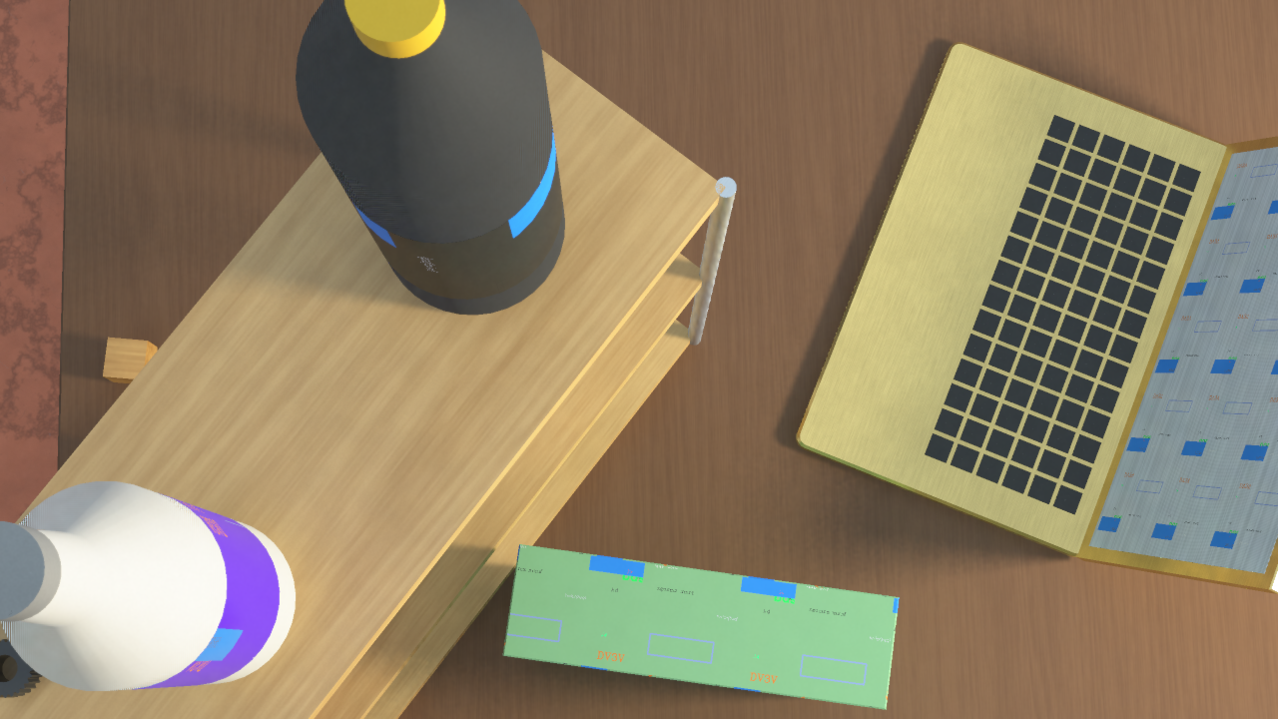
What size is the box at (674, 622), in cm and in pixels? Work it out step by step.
Actual size ≈ 20.7 cm
Opposite edges: (511, 599), (892, 653)
Apparent size = √((892 - 511)² + (653 - 599)²) = 385 px
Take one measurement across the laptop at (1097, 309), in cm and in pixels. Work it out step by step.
Actual size ≈ 31.6 cm
Opposite edges: (1029, 539), (1155, 117)
Apparent size = √((1155 - 1029)² + (539 - 117)²) = 440 px
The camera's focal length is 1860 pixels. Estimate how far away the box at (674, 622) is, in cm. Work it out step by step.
Distance = focal length × actual size / apparent size = 1860 × 20.7 / 385 = 100.0 cm
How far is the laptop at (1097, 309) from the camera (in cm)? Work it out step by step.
Distance = focal length × actual size / apparent size = 1860 × 31.6 / 440 = 133.6 cm
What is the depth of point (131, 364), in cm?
128.0
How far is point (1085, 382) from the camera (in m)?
1.297
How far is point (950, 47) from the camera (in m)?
1.338
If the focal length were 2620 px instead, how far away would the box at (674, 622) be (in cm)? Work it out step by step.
Distance = focal length × actual size / apparent size = 2620 × 20.7 / 385 = 140.9 cm
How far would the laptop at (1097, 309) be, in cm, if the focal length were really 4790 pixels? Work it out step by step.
Distance = focal length × actual size / apparent size = 4790 × 31.6 / 440 = 344.0 cm
